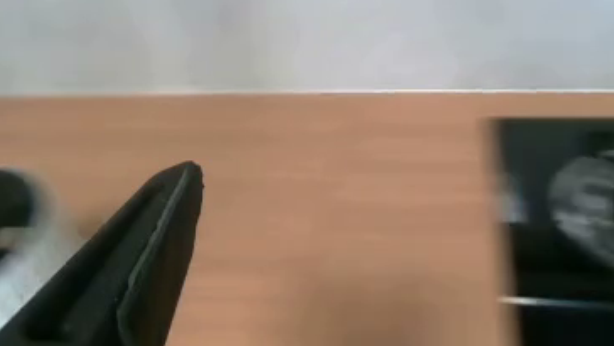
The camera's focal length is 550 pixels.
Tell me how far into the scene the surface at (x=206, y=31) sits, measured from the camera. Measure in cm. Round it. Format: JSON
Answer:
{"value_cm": 81}
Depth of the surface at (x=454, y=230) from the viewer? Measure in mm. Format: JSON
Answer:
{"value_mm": 568}
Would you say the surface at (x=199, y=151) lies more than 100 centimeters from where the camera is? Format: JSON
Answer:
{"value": false}
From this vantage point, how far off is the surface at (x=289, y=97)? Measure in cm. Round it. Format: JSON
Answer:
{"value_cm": 85}
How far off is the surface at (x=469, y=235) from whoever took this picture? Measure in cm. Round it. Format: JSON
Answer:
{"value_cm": 56}
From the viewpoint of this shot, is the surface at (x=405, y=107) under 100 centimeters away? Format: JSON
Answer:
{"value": true}
